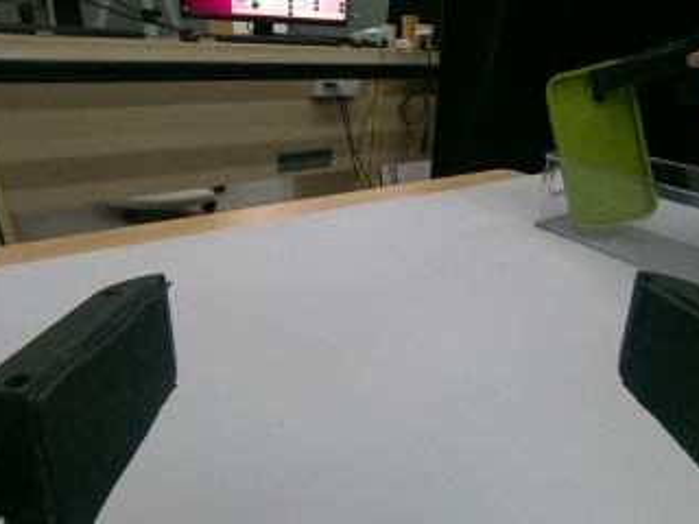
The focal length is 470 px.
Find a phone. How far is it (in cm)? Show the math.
Location: (601, 145)
Edge pixels: (557, 154), (642, 136)
Size in pixels = sqrt((642 - 557)**2 + (154 - 136)**2) = 87 px
True size ~ 8.2 cm
Distance = focal length * true size / size in pixels = 470 * 8.2 / 87 = 44.3 cm
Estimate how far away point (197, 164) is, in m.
1.449
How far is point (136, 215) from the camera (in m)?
1.992
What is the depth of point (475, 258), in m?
0.402
